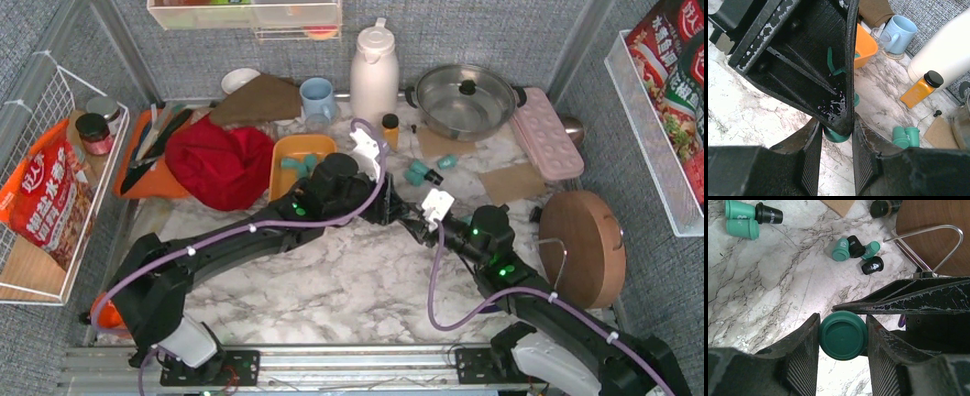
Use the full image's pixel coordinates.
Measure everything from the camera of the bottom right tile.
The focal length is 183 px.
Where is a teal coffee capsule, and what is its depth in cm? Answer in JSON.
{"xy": [842, 338], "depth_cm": 13.1}
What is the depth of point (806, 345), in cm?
9.3
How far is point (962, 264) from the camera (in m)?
0.415
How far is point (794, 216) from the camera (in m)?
0.370
